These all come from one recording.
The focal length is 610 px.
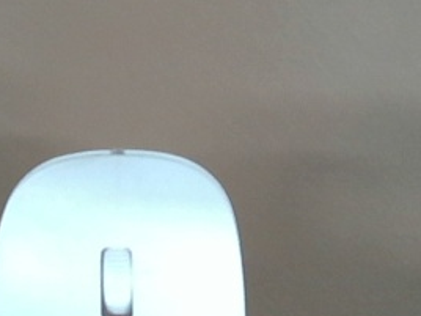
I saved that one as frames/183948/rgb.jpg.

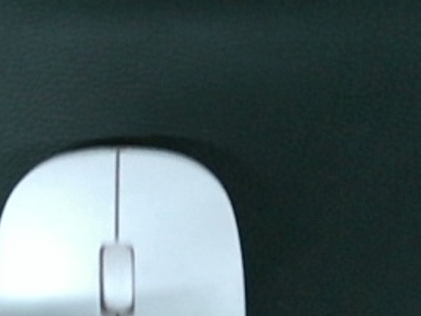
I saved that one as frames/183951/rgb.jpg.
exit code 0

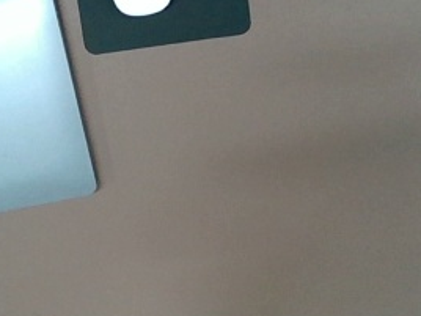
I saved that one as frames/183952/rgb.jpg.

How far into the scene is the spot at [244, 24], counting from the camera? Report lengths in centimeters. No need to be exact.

About 60 cm.

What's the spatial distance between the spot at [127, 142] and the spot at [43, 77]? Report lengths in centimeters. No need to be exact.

About 11 cm.

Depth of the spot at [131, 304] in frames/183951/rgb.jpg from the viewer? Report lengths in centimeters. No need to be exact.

Somewhere near 14 cm.

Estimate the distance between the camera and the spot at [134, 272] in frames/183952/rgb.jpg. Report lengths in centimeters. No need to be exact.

Depth: 65 cm.

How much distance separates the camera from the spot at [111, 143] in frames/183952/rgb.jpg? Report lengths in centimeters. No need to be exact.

I'd estimate 62 cm.

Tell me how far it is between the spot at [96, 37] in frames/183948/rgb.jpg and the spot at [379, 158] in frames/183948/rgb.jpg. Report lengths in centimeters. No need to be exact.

That's roughly 12 cm.

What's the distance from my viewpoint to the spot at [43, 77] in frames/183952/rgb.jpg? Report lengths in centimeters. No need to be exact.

It's about 59 cm away.

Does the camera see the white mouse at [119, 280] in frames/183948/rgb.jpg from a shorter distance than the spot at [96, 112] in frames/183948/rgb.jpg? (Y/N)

Y

